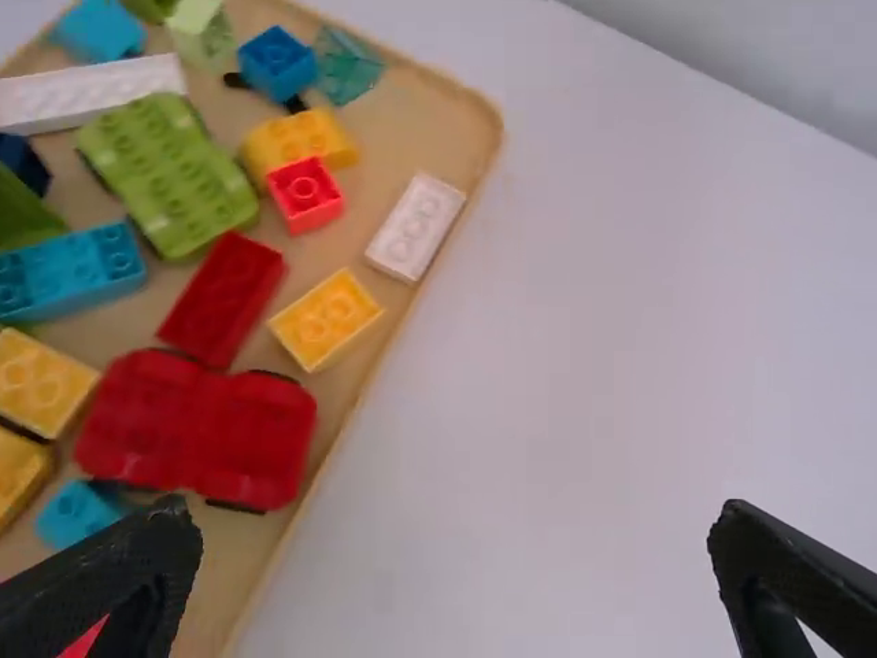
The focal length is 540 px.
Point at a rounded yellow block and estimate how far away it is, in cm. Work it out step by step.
Location: (299, 141)
Opposite edges: (244, 162), (345, 132)
Apparent size = sqrt((345 - 244)^2 + (162 - 132)^2) = 105 px
True size: about 5.8 cm
Depth = focal length * true size / apparent size = 540 * 5.8 / 105 = 29.8 cm
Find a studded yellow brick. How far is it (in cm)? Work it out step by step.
Location: (325, 318)
Opposite edges: (287, 350), (363, 287)
Apparent size = sqrt((363 - 287)^2 + (350 - 287)^2) = 99 px
True size: about 4.8 cm
Depth = focal length * true size / apparent size = 540 * 4.8 / 99 = 26.2 cm
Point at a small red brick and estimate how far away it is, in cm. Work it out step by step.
Location: (304, 195)
Opposite edges: (290, 164), (321, 225)
Apparent size = sqrt((321 - 290)^2 + (225 - 164)^2) = 68 px
True size: about 3.7 cm
Depth = focal length * true size / apparent size = 540 * 3.7 / 68 = 29.4 cm
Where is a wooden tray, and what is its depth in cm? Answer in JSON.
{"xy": [478, 121], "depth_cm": 34.5}
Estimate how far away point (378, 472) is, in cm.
26.6
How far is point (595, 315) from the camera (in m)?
0.315
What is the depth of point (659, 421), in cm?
29.9
